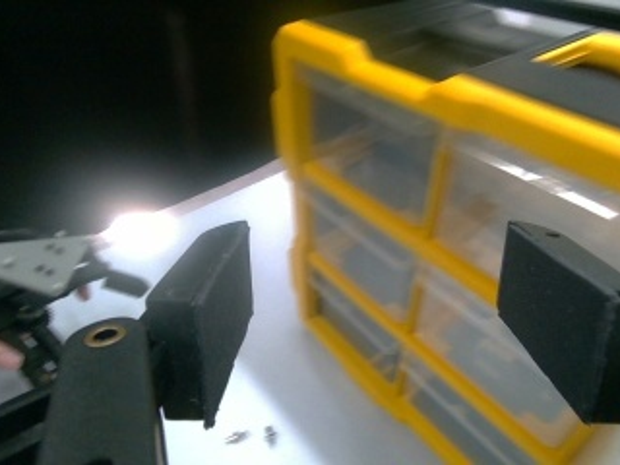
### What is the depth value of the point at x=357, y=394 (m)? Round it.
Estimated at 0.41 m.

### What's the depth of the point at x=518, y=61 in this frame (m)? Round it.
It's roughly 0.21 m from the lens.

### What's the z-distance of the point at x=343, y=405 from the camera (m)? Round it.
0.40 m from the camera.

